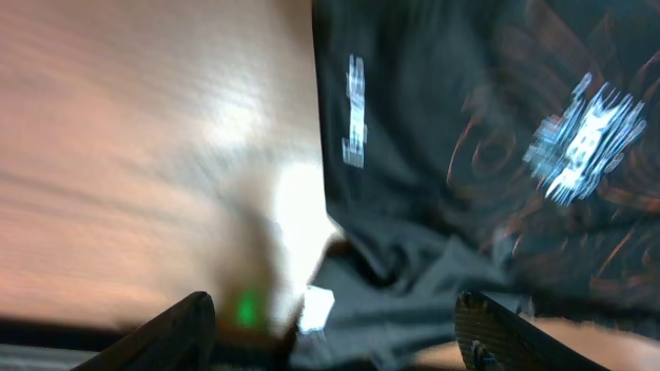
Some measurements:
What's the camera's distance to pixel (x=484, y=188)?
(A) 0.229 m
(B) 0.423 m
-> (A)
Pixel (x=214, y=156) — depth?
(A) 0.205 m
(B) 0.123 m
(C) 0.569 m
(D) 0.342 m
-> (A)
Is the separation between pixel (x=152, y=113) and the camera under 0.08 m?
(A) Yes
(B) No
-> (B)
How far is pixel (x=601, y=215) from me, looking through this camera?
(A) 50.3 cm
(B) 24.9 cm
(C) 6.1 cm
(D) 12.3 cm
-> (B)
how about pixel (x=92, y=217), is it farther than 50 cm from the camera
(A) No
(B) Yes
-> (A)
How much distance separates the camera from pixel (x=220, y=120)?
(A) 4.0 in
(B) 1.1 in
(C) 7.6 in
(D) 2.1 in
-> (C)
